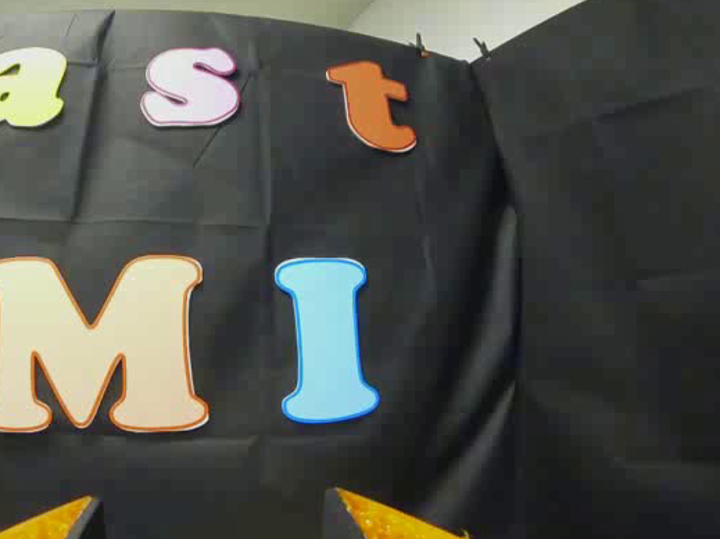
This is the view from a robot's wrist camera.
<question>the depth at the spot at pixel (154,54)?
[A] 384 mm [B] 786 mm</question>
<answer>B</answer>
<question>Along the camera's depth axis, how much farther is the spot at pixel (508,227) than the spot at pixel (405,414)?
[A] 256 mm [B] 120 mm [C] 546 mm</question>
<answer>A</answer>
<question>how far is the spot at pixel (154,54) from the spot at pixel (508,227) in real life
[A] 897 mm [B] 191 mm [C] 320 mm [D] 536 mm</question>
<answer>A</answer>
<question>Can you tell how far the spot at pixel (598,336) is from the camera?
[A] 1329 mm [B] 778 mm</question>
<answer>B</answer>
